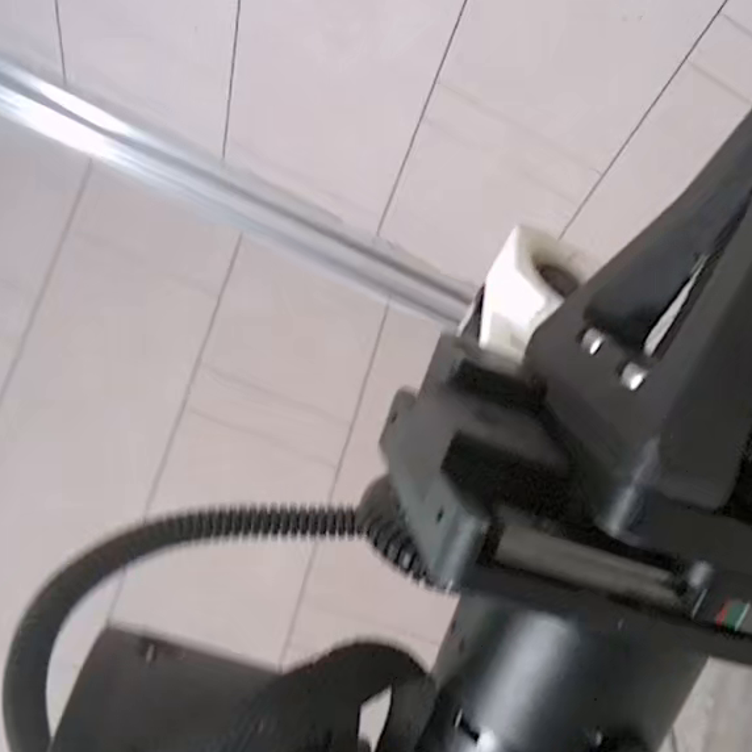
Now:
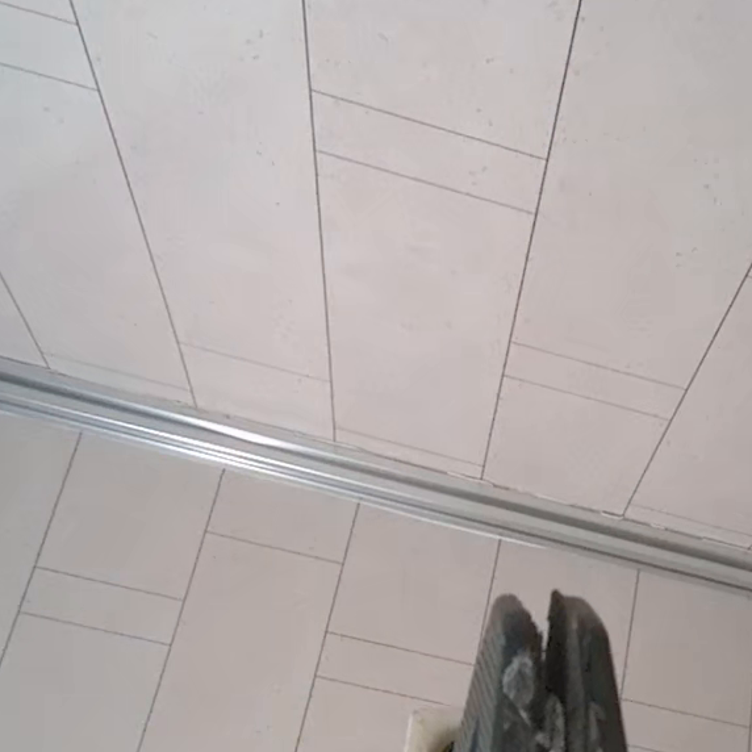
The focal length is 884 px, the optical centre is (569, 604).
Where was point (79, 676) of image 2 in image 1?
out of view
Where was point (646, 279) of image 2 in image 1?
[588, 40]
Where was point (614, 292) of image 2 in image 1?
[553, 47]
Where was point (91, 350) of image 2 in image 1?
out of view
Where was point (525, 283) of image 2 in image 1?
[464, 14]
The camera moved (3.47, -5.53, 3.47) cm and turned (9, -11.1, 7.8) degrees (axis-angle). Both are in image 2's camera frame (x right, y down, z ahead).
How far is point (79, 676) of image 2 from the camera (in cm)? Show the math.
In image 1: out of view, so can't triangulate
Estimated depth ≈ 71.2 cm
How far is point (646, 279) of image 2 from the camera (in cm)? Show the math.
In image 1: (588, 40)
Lens distortion: small, but non-square pixels can throw off triangulation
Estimated depth ≈ 54.4 cm
